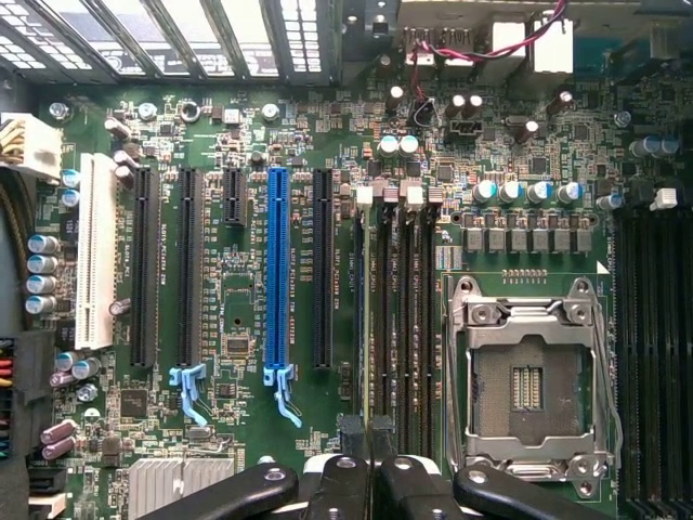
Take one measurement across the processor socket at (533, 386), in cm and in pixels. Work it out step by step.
Physical span ≈ 7.9 cm
Opposite edges: (446, 385), (612, 388)
Apparent span = √((612 − 446)² + (388 − 385)²) = 166 px
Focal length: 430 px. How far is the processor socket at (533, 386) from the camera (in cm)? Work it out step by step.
Distance = focal length × physical span ÷ apparent span = 430 × 7.9 ÷ 166 = 20.5 cm
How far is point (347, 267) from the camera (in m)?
0.20
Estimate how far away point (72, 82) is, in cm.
20.2
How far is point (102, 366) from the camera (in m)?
0.20
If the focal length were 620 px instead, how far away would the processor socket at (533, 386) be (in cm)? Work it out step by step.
Distance = focal length × physical span ÷ apparent span = 620 × 7.9 ÷ 166 = 29.5 cm
